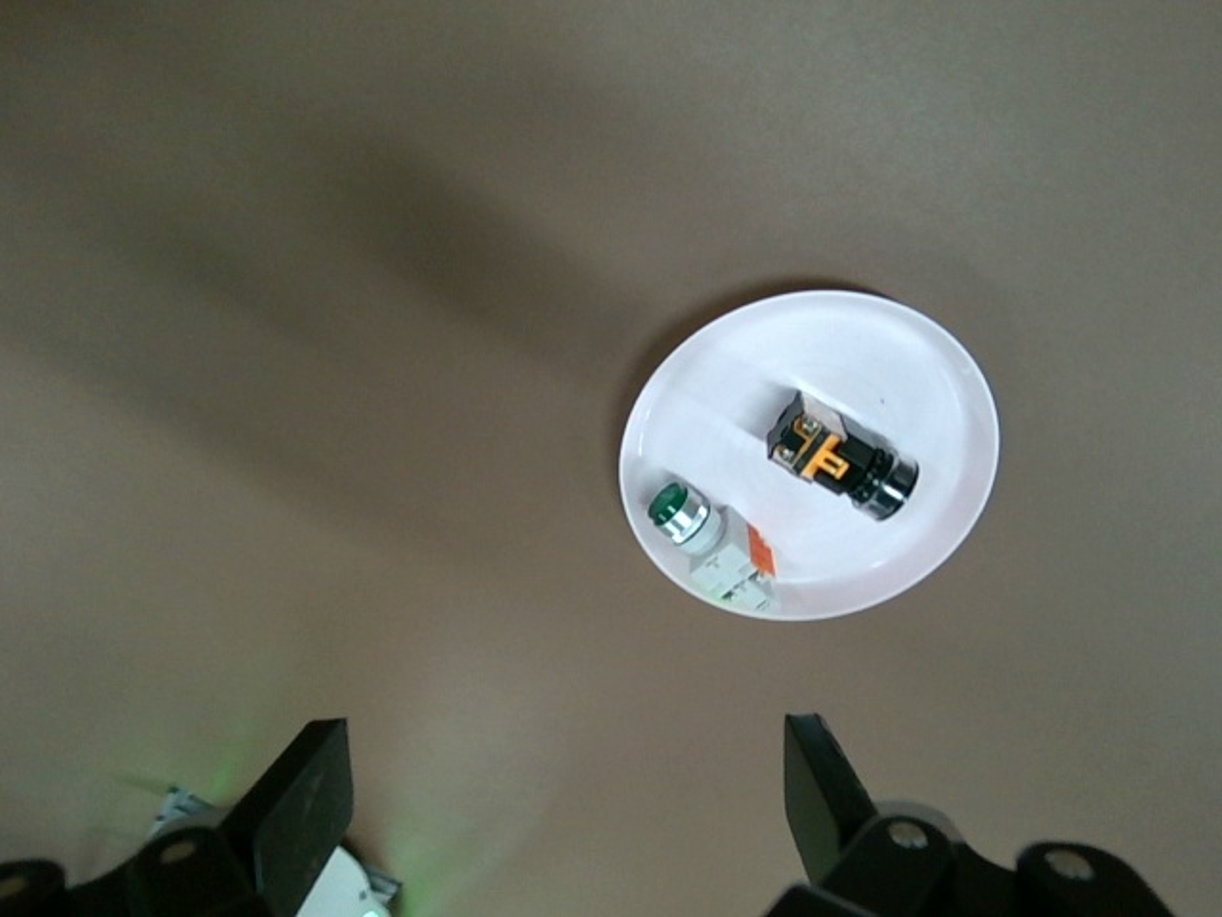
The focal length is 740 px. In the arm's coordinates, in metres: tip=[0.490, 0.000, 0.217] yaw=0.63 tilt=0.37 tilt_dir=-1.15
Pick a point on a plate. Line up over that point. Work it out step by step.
Plate: pixel (917, 365)
Where the gripper would land: (623, 371)
Gap right in the image ≈ 0.142 m
Gap up in the image ≈ 0.006 m
Image right, in the arm's axes = (cos(yaw), sin(yaw)) = (cos(0.63), sin(0.63)) = (0.808, 0.589)
Image up, in the arm's axes = (-sin(yaw), cos(yaw)) = (-0.589, 0.808)
Move = gap right · image right + gap up · image up = 0.142 · (0.808, 0.589) + 0.006 · (-0.589, 0.808) = (0.111, 0.088) m
Goal = tip + move = (0.490, 0.000) + (0.111, 0.088) = (0.601, 0.088) m
Length of the move = √(0.111² + 0.088²) = 0.142 m
Lined up to begin with (within 0.02 m)? 0.142 ≥ 0.02, so no
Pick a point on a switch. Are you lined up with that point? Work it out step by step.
Switch: pixel (841, 453)
Where the gripper would land: (623, 371)
Gap right in the image ≈ 0.103 m
Gap up in the image ≈ -0.025 m
Image right, in the arm's axes = (cos(yaw), sin(yaw)) = (cos(0.63), sin(0.63)) = (0.808, 0.589)
Image up, in the arm's axes = (-sin(yaw), cos(yaw)) = (-0.589, 0.808)
Move = gap right · image right + gap up · image up = 0.103 · (0.808, 0.589) + (-0.025) · (-0.589, 0.808) = (0.098, 0.040) m
Goal = tip + move = (0.490, 0.000) + (0.098, 0.040) = (0.588, 0.040) m
Length of the move = √(0.098² + 0.040²) = 0.106 m
Lined up (within 0.02 m)? 0.106 ≥ 0.02, so no
